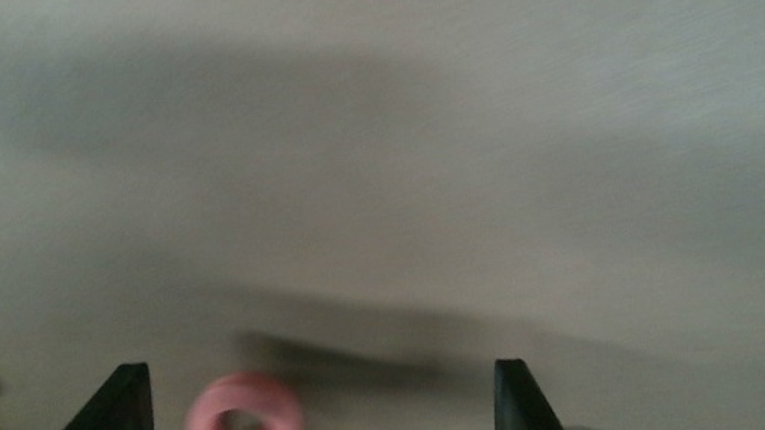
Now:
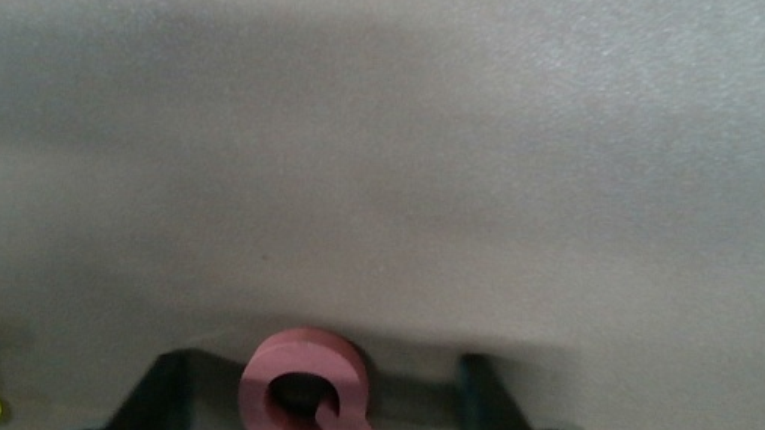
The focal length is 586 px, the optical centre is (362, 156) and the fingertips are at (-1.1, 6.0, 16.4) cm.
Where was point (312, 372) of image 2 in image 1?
[250, 410]
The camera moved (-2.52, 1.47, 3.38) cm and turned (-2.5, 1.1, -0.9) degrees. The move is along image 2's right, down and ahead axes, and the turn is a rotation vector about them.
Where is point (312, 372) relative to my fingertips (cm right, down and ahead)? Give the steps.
Match in image 1: (250, 410)
Lens distortion: small
Without the rotation = (250, 410) rotated by (2.5, -1.1, 0.9) degrees = (237, 379)
Shift in x = 237 - 312 = -75 px
Pixels from centre = 237 - 362 = -125 px
Depth = (focal length * move right - pixels from centre * move ahead) / shift = (586 * (-2.52) - (-125) * 3.38) / (-75) = (-1476.72 - (-422.5)) / (-75) = -1054.22 / (-75) = 14.1 cm
Right of the camera = (x - centre x) * depth / focal length = (312 - 362) * 14.1 / 586 = -1.2 cm
Down from the camera = (y - centre y) * depth / focal length = (372 - 156) * 14.1 / 586 = 5.2 cm
Offset = (right, down, depth) - fingertips = (-1.2, 5.2, 14.1) - (-1.1, 6.0, 16.4) = (-0.1, -0.8, -2.3) cm
Is that point where the fingertips would close? yes
